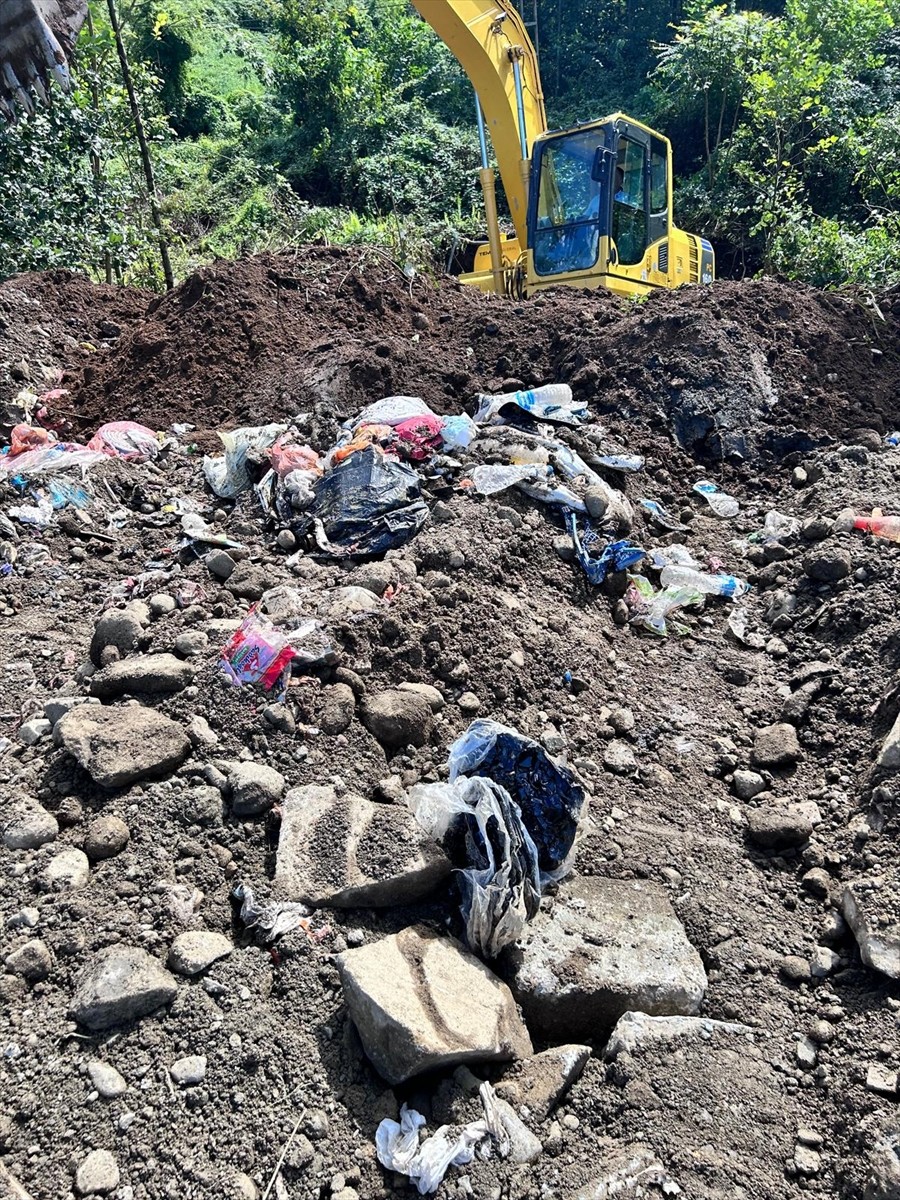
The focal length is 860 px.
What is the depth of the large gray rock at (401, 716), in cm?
288.9
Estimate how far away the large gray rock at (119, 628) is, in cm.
312.7
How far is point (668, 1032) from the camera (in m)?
2.107
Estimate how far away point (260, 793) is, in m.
2.559
